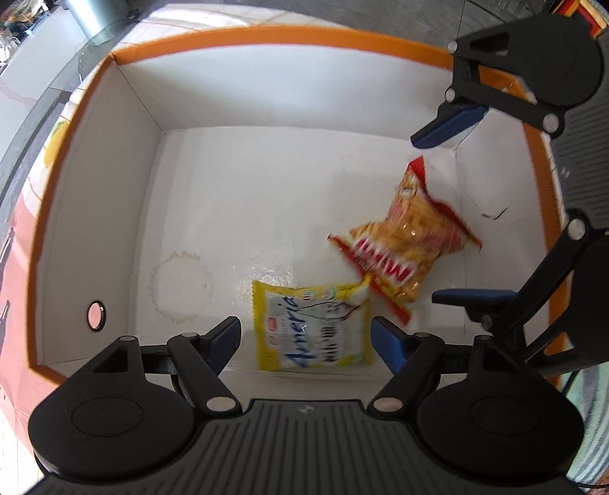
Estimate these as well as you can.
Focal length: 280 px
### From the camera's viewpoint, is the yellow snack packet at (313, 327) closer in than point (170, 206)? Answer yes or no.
Yes.

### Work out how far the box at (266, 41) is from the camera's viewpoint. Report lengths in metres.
Roughly 0.136 metres from the viewpoint.

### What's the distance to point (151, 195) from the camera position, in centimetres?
Close to 21.8 centimetres.

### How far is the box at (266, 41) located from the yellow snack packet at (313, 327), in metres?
It's about 0.183 metres.

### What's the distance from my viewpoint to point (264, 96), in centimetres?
Approximately 19.1 centimetres.

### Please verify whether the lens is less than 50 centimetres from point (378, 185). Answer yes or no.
Yes.

